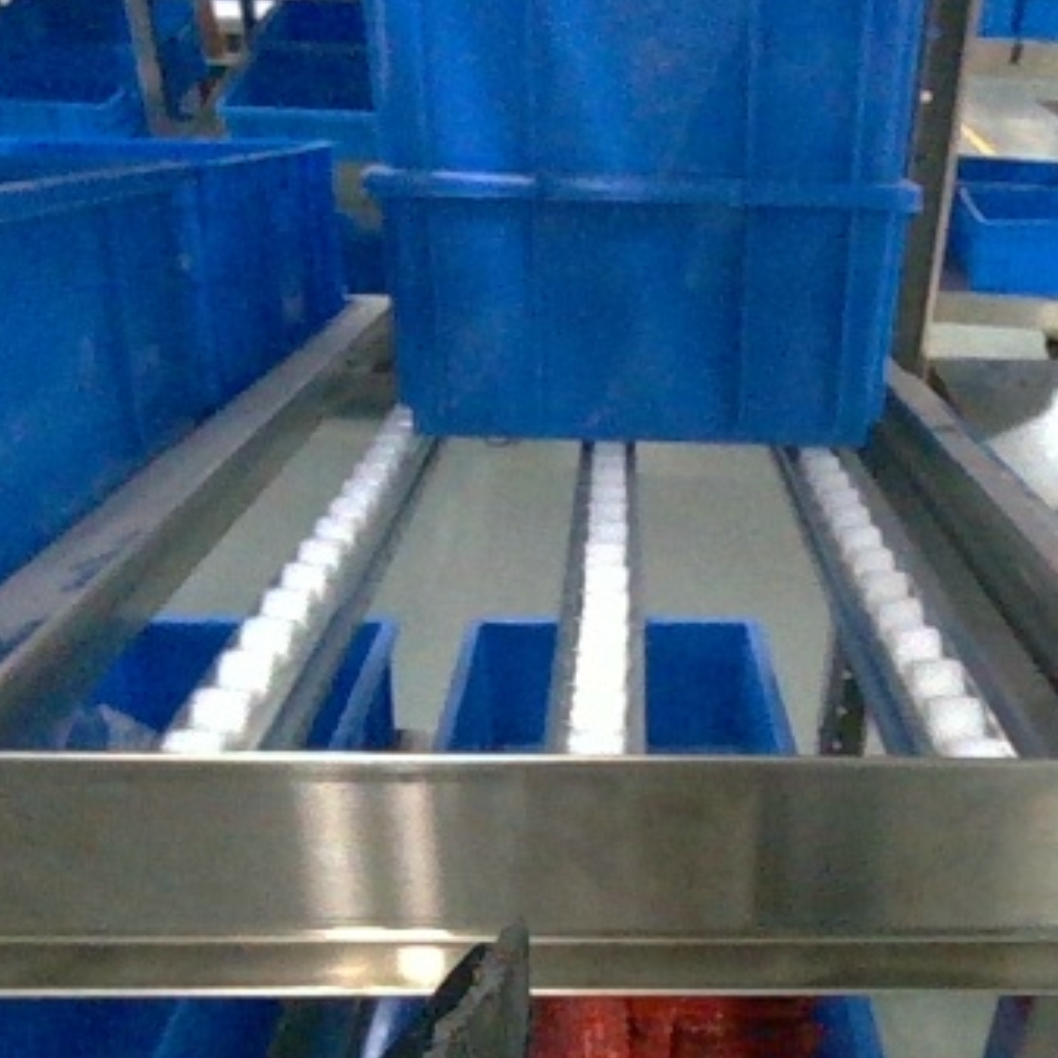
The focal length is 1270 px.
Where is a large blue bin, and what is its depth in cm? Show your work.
Pixel: (571, 308)
Edges: (395, 301), (889, 316)
Span in the image = sqrt((889 - 395)**2 + (316 - 301)**2) = 494 px
Real span ~ 31.8 cm
Distance from the camera = focal length * real span / span in the image = 1270 * 31.8 / 494 = 81.8 cm
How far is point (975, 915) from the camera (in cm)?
45.0
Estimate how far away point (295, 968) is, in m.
0.445
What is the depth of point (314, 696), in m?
0.552
